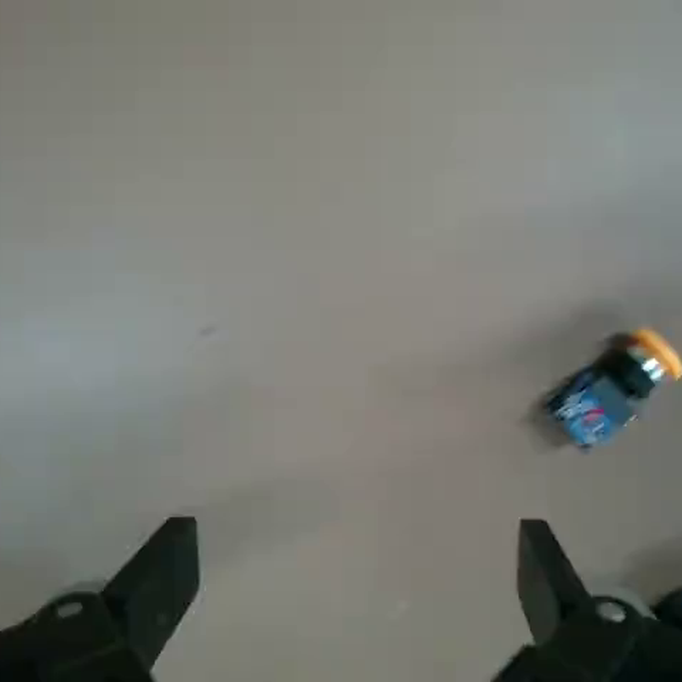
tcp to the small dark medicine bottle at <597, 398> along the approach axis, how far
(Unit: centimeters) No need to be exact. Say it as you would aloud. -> eighteen centimetres
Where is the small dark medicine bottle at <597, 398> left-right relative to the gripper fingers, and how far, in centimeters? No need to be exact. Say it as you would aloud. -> thirteen centimetres right
